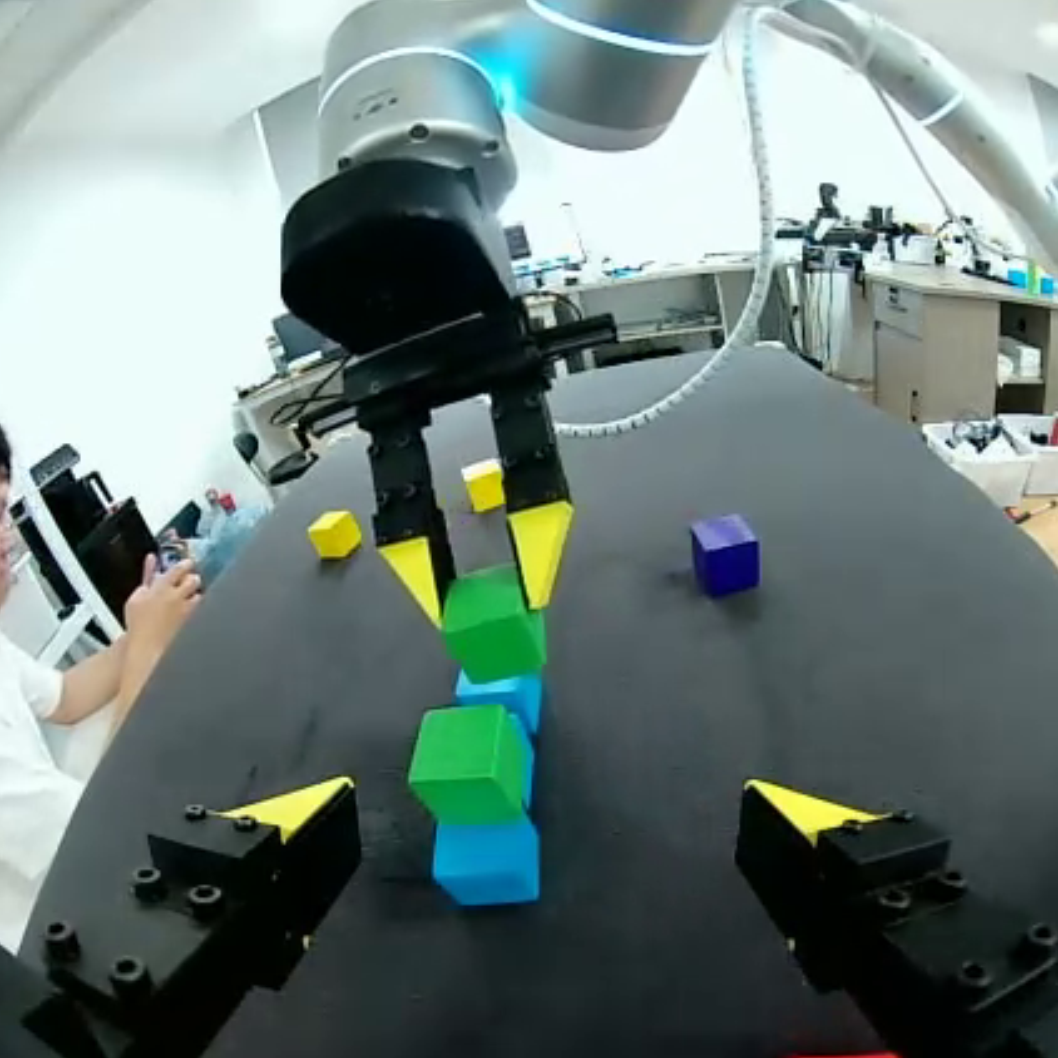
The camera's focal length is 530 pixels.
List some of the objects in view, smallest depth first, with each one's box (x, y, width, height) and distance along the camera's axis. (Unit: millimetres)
1. blue cube: [434, 817, 105, 88], 161 mm
2. blue cube: [454, 669, 88, 68], 224 mm
3. purple cube: [689, 514, 71, 83], 264 mm
4. yellow cube: [461, 459, 43, 55], 414 mm
5. yellow cube: [308, 511, 53, 48], 416 mm
6. office desk: [549, 256, 241, 115], 2475 mm
7. computer monitor: [273, 313, 68, 51], 2495 mm

